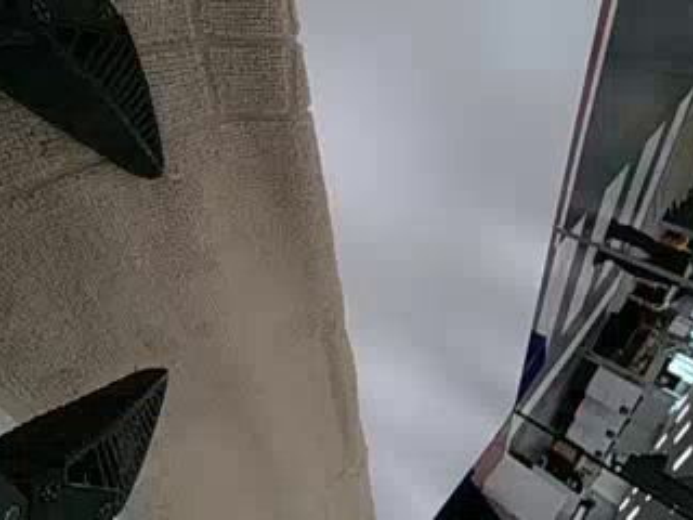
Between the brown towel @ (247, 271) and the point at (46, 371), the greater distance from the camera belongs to the brown towel @ (247, 271).
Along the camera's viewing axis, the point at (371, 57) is 24.3 cm out.
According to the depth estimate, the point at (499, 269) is 52.9 cm from the camera.
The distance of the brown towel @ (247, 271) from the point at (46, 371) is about 9.5 cm.
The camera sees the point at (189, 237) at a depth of 20.4 cm.
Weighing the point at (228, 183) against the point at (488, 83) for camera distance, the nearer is the point at (228, 183).
